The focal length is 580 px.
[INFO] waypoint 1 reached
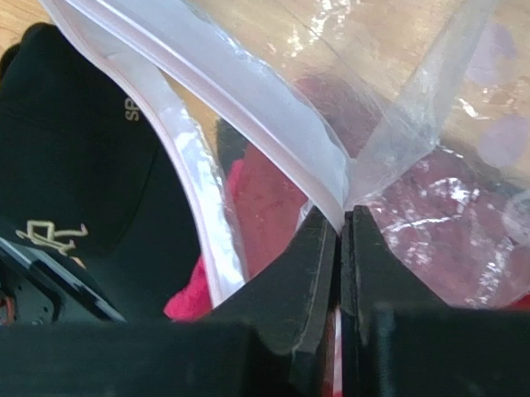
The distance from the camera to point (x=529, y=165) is 30.2 centimetres.
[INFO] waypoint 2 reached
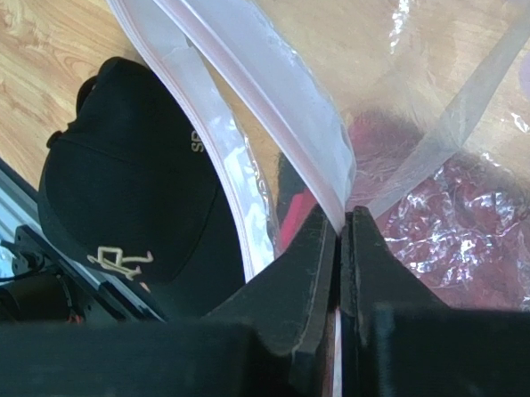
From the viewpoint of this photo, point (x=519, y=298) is 30.7 centimetres away.
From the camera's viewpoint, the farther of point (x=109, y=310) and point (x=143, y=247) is point (x=109, y=310).
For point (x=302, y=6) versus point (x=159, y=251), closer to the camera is point (x=302, y=6).
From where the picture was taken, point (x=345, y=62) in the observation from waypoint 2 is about 37.1 centimetres away.
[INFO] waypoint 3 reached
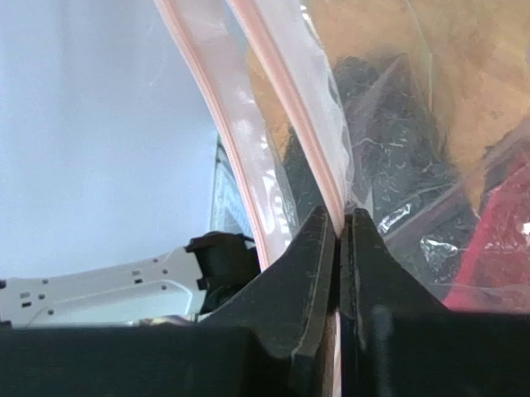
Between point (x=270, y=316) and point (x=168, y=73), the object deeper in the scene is point (x=168, y=73).
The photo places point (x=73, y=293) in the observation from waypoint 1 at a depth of 59.5 centimetres.
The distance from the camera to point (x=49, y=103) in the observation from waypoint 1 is 41.3 centimetres.
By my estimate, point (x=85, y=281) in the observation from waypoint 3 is 62.8 centimetres from the camera.
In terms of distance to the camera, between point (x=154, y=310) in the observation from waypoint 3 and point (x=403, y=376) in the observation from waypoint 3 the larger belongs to point (x=154, y=310) in the observation from waypoint 3.
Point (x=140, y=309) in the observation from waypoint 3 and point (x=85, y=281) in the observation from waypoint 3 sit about 6.4 centimetres from each other.
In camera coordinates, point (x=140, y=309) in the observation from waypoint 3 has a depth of 63.3 centimetres.
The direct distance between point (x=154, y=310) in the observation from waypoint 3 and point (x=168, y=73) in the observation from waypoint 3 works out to 38.3 centimetres.
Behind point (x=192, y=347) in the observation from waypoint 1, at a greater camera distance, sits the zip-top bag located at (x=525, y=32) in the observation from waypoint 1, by 25.5 centimetres.
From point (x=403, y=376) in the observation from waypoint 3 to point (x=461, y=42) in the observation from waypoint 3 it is 31.7 centimetres.
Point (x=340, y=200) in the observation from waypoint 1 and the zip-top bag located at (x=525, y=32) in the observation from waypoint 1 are 22.3 centimetres apart.
